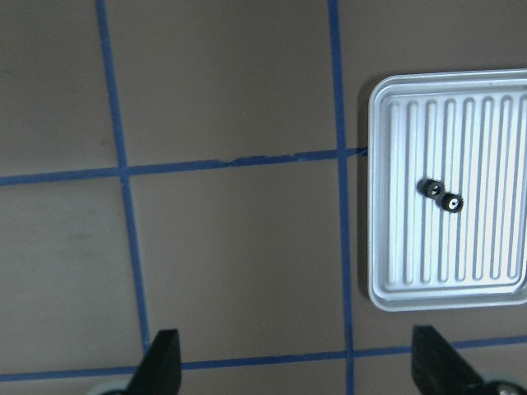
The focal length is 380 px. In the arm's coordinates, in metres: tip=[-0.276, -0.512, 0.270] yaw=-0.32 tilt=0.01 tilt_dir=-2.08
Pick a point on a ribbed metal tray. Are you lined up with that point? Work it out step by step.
Ribbed metal tray: pixel (453, 127)
Where the gripper would land: (276, 220)
Gap right in the image ~ 0.192 m
Gap up in the image ~ 0.098 m
Image right, in the arm's axes = (cos(yaw), sin(yaw)) = (cos(-0.32), sin(-0.32)) = (0.949, -0.315)
Image up, in the arm's axes = (-sin(yaw), cos(yaw)) = (0.315, 0.949)
Move = gap right * image right + gap up * image up = 0.192 * (0.949, -0.315) + 0.098 * (0.315, 0.949) = (0.213, 0.033) m
Target = tip + move = (-0.276, -0.512) + (0.213, 0.033) = (-0.063, -0.479) m
Distance to move = sqrt(0.213**2 + 0.033**2) = 0.216 m
Lined up (within 0.02 m)? 0.216 >= 0.02, so no
